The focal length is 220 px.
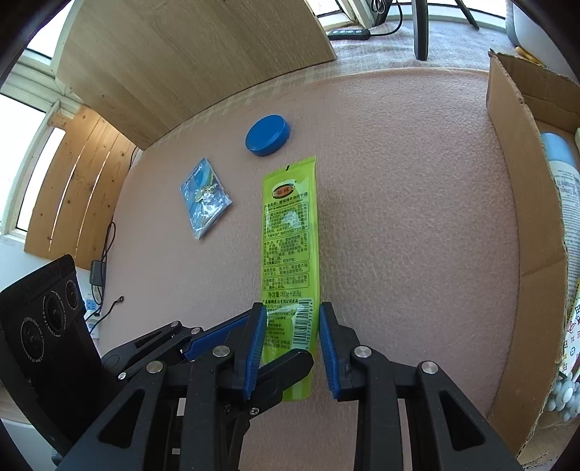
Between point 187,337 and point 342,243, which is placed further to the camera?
point 342,243

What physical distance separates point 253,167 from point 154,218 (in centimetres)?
21.1

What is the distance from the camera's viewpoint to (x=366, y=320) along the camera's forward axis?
135 millimetres

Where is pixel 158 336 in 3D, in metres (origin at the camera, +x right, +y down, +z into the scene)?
(-0.088, 0.057, 0.123)

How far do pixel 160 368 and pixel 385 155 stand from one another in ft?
0.62

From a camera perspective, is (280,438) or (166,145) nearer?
(280,438)

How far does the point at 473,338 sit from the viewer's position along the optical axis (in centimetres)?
9.6

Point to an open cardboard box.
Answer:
[518,181]

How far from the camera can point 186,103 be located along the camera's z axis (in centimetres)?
31.8

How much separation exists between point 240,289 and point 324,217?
0.308 feet

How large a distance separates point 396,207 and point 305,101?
162 millimetres

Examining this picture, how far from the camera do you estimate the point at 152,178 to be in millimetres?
372

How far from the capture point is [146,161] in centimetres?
42.9

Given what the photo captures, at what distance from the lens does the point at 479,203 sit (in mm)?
109

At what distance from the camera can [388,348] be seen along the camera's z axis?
0.12m

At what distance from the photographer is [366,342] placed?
0.432 ft

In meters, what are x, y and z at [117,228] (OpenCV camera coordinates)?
(-0.429, -0.057, 0.432)

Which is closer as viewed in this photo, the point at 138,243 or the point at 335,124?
the point at 335,124
